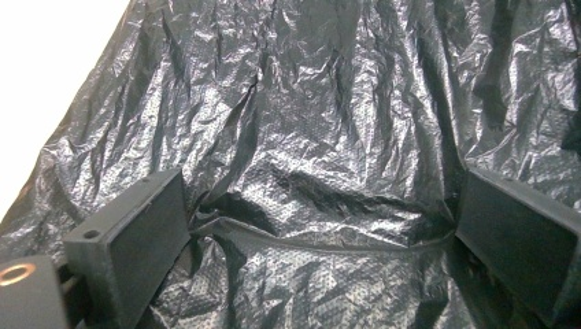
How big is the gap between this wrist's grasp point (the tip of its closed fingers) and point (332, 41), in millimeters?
56

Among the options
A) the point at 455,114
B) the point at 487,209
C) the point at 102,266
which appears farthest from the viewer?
the point at 455,114

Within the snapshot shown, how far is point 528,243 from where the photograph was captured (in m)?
0.066

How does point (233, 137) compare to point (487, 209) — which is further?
point (233, 137)

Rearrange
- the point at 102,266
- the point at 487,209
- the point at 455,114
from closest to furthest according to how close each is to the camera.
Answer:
the point at 102,266 < the point at 487,209 < the point at 455,114

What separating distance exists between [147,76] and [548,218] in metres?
0.126

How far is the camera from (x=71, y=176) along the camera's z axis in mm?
95

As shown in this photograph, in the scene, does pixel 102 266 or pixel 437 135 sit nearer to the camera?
pixel 102 266

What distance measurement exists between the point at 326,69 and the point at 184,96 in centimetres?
5.2

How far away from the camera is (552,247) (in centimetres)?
6.1

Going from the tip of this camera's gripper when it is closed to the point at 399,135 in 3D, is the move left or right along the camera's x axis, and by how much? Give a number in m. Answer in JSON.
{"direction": "right", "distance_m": 0.025}

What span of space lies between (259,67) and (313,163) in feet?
0.146

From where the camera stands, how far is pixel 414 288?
0.082 metres

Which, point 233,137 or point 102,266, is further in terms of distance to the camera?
point 233,137

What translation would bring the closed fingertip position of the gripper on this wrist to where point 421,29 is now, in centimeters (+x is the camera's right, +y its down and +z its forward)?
(4.1, -6.0, 0.2)

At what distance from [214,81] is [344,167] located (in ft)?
0.186

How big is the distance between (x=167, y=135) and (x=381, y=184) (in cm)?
7.1

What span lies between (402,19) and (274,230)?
0.098m

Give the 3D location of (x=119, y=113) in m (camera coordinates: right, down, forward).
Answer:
(-0.060, -0.018, 0.104)

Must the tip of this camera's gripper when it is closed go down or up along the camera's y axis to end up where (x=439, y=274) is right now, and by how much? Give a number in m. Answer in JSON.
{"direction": "down", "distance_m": 0.024}

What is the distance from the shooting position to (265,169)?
0.307ft

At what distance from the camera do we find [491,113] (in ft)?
0.318

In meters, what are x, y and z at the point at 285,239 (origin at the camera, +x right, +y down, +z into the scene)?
(-0.002, 0.022, 0.088)

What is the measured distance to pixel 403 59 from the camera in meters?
0.108

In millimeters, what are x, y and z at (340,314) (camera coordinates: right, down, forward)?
(14, 41, 82)

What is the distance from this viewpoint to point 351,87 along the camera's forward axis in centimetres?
10.5

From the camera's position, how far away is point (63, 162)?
9.6cm
